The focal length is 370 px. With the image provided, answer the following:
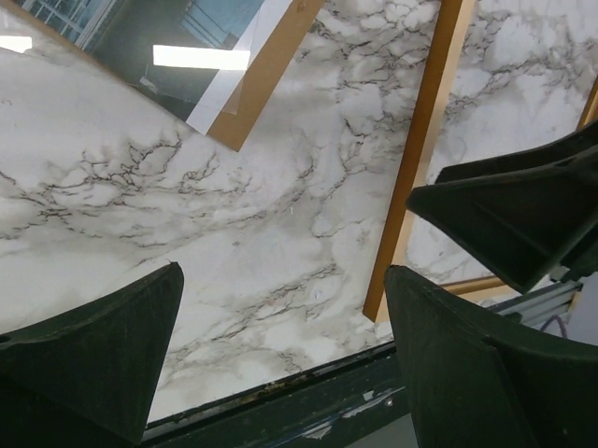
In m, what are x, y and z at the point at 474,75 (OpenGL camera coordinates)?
(0.165, 0.146, -0.346)

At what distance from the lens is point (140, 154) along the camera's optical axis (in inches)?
8.62

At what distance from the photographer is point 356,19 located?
0.856ft

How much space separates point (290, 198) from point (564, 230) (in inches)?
7.00

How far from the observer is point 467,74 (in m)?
0.341

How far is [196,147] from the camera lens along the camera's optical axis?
235mm

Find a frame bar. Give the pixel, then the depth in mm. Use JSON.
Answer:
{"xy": [422, 159], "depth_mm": 322}

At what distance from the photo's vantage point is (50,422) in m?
0.068

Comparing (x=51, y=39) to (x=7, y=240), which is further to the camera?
(x=7, y=240)

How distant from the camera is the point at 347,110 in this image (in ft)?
0.936

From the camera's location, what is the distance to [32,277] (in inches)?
8.34

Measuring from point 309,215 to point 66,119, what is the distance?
17.8 cm

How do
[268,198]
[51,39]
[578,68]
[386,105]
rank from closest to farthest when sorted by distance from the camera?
[51,39] → [268,198] → [386,105] → [578,68]

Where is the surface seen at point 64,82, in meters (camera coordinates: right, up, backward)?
(-0.123, 0.076, -0.188)

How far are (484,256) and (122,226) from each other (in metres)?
0.214

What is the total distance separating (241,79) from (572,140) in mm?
220

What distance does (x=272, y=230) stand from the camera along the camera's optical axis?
0.289 m

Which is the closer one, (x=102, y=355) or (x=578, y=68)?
(x=102, y=355)
